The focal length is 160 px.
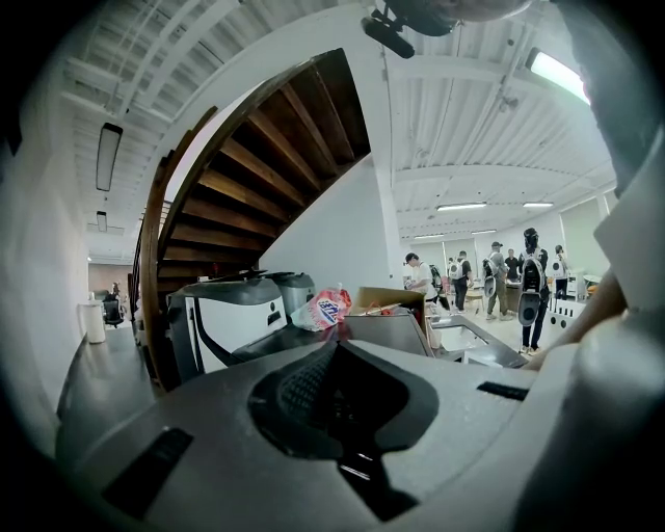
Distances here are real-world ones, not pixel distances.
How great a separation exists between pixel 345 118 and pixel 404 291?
1705 millimetres

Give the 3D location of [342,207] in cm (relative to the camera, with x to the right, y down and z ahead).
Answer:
(10.7, -68.7, 180.1)

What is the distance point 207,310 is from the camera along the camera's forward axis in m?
0.620

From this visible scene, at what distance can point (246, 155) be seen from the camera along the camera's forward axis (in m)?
0.963

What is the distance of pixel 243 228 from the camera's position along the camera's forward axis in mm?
1502

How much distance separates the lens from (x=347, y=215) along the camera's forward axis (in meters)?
1.790

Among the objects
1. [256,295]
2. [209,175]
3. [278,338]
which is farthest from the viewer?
[209,175]

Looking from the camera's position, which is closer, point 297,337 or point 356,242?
point 297,337

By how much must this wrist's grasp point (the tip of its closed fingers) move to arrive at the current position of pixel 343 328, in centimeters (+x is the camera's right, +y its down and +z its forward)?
(3.5, 22.0, 53.2)

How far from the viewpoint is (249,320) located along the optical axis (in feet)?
2.244

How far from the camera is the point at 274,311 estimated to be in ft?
2.863

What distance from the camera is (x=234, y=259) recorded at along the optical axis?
1825mm

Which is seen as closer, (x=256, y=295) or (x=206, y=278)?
(x=256, y=295)

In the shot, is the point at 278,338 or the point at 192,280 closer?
the point at 278,338

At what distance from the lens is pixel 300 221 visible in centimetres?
192.8

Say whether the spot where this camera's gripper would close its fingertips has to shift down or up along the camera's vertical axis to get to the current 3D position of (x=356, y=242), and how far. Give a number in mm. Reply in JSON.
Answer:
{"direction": "up", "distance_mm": 309}

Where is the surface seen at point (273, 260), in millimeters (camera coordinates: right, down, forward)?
(-807, -63, 2051)

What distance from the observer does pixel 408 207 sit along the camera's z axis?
3.580 metres

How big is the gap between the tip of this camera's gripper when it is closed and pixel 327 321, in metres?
0.575

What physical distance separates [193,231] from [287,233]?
1080 millimetres

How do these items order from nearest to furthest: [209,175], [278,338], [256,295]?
[278,338] < [256,295] < [209,175]

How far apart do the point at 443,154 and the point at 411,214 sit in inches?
85.21

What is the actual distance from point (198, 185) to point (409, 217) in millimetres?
4247

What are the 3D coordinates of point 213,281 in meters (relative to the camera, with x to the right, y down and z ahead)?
(-0.703, 0.095, 0.791)

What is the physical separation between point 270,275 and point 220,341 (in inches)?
31.87

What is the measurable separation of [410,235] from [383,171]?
283.9 cm

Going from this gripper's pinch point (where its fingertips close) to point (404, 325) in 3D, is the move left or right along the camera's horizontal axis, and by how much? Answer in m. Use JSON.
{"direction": "right", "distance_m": 0.286}
